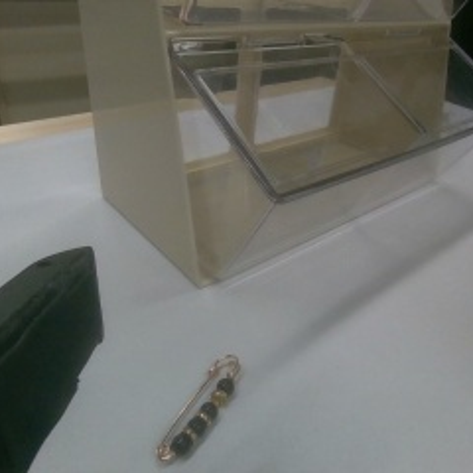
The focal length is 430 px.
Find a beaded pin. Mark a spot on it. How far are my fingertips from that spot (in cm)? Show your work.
Where the fingertips would meet: at (288, 265), depth ≈ 11.4 cm
Beaded pin: at (174, 446), depth ≈ 16.6 cm
Forward = object depth - fingertip depth = 16.6 - 11.4 = 5.2 cm
Right of the fingertips ≈ -4.0 cm
Down from the fingertips ≈ 7.4 cm
Distance = √(forward² + right² + down²) = √(5.2² + (-4.0)² + 7.4²) = 9.9 cm
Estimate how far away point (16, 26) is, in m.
1.298
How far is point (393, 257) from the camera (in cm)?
28.8
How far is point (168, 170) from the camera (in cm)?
22.8
